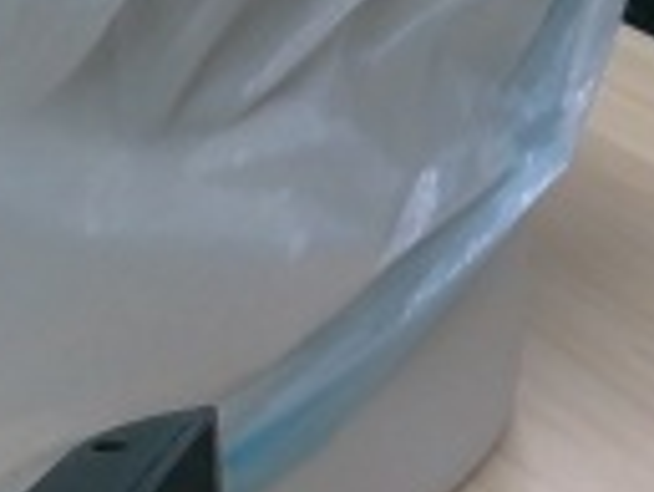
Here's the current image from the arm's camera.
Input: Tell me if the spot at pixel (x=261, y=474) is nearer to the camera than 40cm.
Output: yes
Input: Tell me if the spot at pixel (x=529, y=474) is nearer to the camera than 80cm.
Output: yes
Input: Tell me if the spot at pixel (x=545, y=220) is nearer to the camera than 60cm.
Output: yes
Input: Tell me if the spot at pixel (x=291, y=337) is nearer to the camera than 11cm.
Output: no
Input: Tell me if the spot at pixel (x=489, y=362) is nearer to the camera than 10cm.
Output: no
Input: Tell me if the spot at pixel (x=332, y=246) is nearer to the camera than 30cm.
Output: yes
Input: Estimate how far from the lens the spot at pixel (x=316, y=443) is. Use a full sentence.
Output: Looking through the camera, the spot at pixel (x=316, y=443) is about 26.2cm away.
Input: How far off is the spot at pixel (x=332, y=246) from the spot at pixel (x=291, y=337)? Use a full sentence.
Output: distance from the spot at pixel (x=291, y=337) to the spot at pixel (x=332, y=246) is roughly 2.4cm
